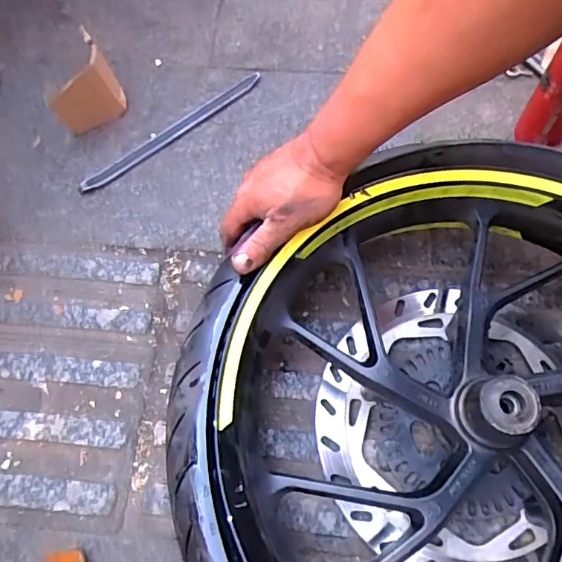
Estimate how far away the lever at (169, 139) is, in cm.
65.7
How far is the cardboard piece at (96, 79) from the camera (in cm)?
66.2
